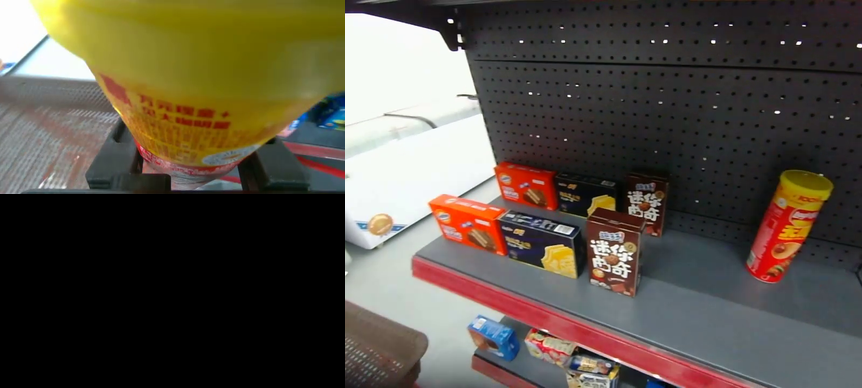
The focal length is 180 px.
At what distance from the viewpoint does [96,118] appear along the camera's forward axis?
41.5cm

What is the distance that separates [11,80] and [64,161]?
0.25m

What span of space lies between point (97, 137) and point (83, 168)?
0.218 ft

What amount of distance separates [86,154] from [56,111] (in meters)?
0.14

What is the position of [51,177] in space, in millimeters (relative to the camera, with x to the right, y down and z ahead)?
(-239, 157, 348)

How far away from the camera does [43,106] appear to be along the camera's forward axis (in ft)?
1.41

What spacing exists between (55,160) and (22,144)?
0.09m

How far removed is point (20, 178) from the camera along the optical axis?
1.138 feet

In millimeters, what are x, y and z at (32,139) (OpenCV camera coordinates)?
(-309, 92, 389)

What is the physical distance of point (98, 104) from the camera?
0.42 metres

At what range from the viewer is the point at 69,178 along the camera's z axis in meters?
0.35

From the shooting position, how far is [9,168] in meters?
0.36

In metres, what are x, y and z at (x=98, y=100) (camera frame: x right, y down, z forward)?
(-0.172, 0.006, 0.415)

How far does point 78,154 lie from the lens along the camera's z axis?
37.2cm

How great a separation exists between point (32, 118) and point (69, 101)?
9.0cm

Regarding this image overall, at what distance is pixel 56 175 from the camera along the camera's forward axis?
13.81 inches

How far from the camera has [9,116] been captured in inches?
16.41

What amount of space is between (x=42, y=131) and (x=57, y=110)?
54mm
